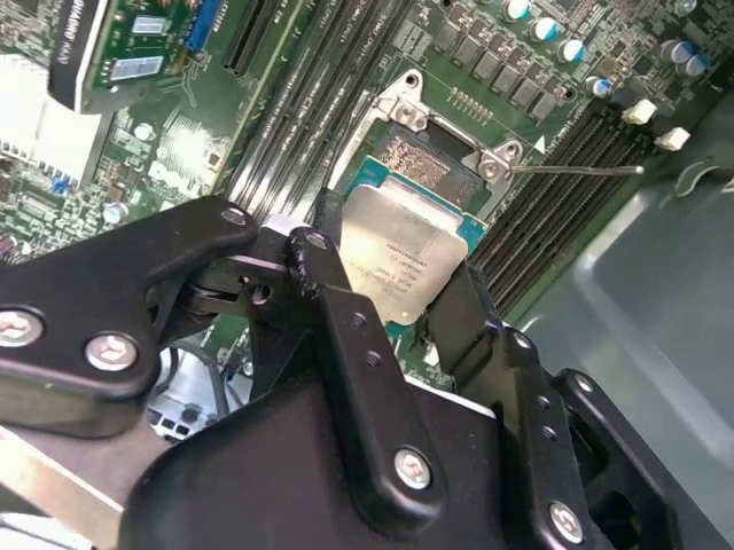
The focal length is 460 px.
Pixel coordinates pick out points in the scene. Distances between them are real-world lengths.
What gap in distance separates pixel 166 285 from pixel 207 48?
153 mm

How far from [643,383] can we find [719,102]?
133mm

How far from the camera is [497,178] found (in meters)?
0.212

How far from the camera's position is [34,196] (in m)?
0.227

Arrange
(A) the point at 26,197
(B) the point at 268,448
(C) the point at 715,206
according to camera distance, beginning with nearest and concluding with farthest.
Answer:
(B) the point at 268,448
(C) the point at 715,206
(A) the point at 26,197

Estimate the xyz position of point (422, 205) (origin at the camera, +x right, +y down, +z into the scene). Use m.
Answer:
(0.018, -0.021, 0.140)

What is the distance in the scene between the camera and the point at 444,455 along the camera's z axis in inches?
2.97

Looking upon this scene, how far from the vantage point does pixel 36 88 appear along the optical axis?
19.5 centimetres

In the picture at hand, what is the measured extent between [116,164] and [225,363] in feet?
0.408

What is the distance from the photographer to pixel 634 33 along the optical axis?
188 millimetres

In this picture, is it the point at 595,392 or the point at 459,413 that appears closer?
the point at 459,413

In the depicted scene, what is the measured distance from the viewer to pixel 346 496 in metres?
0.061

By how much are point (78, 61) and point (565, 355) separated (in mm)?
219

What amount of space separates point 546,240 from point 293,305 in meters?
0.167

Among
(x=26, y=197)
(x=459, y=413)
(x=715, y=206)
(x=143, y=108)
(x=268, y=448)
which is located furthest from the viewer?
(x=26, y=197)

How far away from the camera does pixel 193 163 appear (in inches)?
8.57

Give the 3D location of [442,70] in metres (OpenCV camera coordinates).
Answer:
(0.033, -0.088, 0.196)

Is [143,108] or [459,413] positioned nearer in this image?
[459,413]

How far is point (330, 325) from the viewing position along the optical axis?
80mm

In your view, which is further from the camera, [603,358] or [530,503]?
[603,358]

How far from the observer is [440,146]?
20.9cm

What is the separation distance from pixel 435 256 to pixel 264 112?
0.112 m

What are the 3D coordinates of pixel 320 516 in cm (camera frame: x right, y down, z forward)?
(-0.6, 3.1, 5.7)
